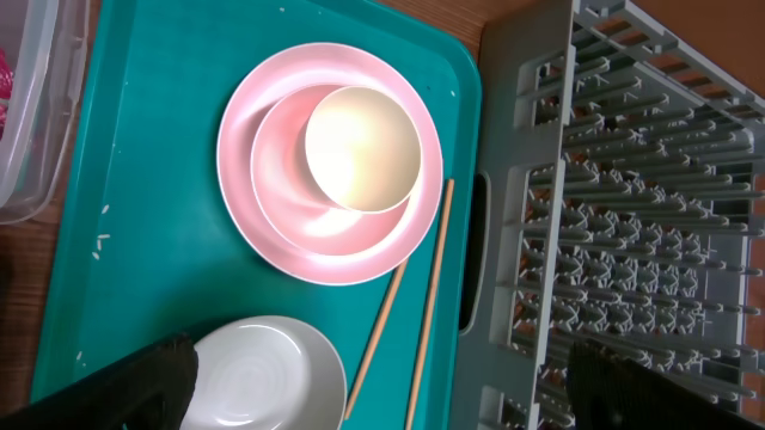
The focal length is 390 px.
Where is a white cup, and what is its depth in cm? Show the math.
Pixel: (362, 137)
Opposite edges: (363, 87), (363, 212)
Size in pixels = 212 - 87 = 125 px
Real size ≈ 7.3 cm
Distance from the camera = focal length · real size / size in pixels = 390 · 7.3 / 125 = 22.8 cm
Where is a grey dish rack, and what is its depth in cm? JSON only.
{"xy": [619, 157], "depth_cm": 42.6}
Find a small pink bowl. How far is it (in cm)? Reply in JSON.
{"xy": [330, 231], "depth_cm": 30.2}
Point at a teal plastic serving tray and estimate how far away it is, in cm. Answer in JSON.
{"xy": [176, 278], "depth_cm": 26.3}
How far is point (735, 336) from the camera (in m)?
0.56
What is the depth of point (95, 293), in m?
0.24
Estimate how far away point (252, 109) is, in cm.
27.5
